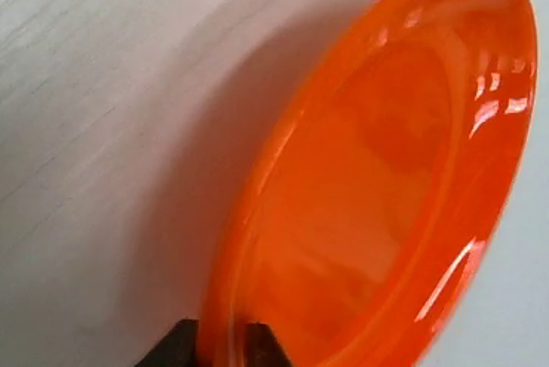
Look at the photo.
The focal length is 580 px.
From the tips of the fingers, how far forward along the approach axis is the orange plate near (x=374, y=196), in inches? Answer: 2.3
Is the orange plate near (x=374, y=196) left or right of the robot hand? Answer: right
